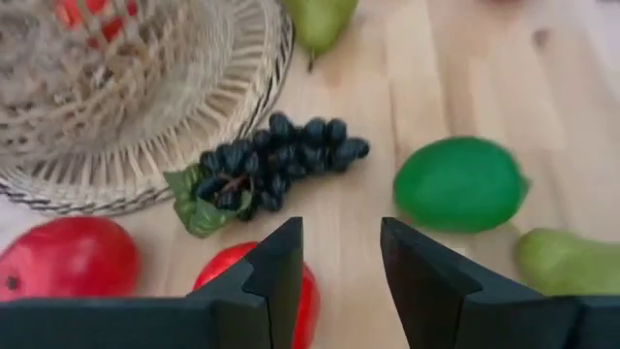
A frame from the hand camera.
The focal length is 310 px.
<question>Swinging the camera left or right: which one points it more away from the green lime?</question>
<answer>Left</answer>
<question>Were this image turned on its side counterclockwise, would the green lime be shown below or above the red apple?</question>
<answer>Above</answer>
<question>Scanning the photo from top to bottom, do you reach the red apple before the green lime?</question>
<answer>No</answer>
